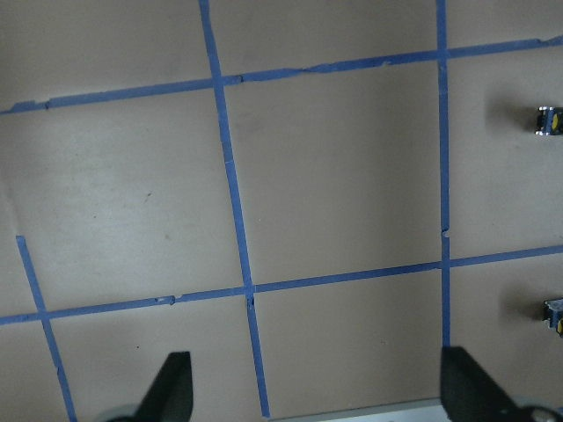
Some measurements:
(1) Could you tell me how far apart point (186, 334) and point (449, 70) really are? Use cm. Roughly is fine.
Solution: Approximately 43 cm
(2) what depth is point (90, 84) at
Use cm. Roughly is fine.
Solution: Approximately 43 cm
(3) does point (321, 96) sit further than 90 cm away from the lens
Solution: No
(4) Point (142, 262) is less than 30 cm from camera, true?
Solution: No
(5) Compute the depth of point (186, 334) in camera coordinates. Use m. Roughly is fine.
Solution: Approximately 0.51 m
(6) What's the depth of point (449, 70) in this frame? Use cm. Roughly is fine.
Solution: Approximately 44 cm
